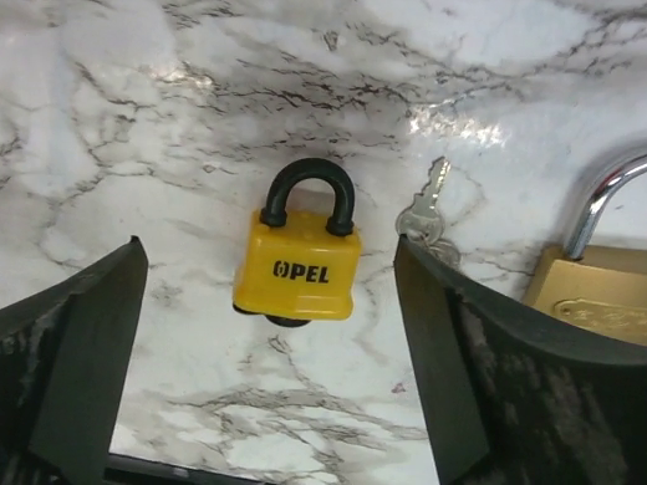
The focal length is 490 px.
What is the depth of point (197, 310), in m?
0.237
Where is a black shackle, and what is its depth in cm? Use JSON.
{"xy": [306, 168], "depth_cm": 18.3}
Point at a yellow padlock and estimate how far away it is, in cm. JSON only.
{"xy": [295, 276], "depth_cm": 18.7}
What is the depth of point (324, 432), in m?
0.278
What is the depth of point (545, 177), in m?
0.190
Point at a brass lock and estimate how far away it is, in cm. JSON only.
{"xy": [616, 292], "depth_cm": 19.7}
